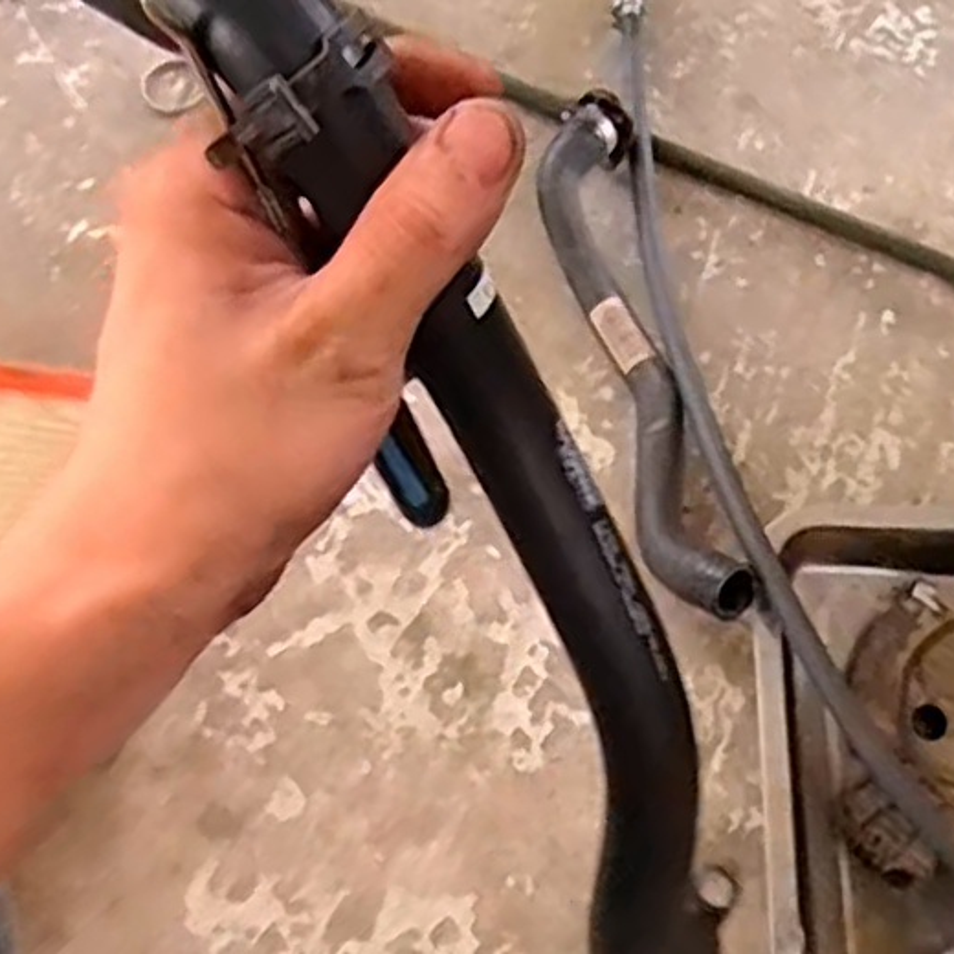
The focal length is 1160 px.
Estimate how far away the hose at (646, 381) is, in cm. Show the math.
Opposite edges: (576, 102), (714, 616)
True span: about 32.1 cm
Span in the image = sqrt((714 - 576)^2 + (616 - 102)^2) = 532 px
Distance = focal length * true span / span in the image = 1160 * 32.1 / 532 = 70.0 cm
